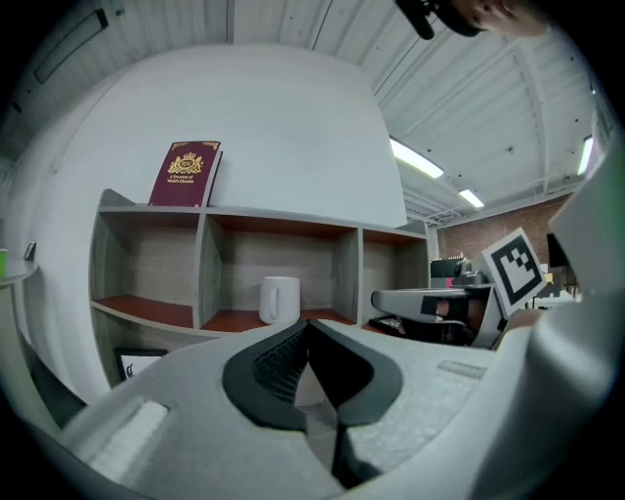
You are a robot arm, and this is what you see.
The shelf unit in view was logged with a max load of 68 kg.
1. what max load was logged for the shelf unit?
The shelf unit's logged max load is 68 kg.
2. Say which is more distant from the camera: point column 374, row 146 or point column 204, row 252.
point column 374, row 146
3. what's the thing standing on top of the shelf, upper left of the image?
A maroon book with gold decoration
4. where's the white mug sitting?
It's in the middle compartment of the shelf unit.
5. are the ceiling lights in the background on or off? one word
On
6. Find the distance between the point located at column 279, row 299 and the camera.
26.6 cm
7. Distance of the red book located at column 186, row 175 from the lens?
27.3 cm
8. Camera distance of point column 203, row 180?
28.7 cm
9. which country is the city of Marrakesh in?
Marrakesh is in Morocco.
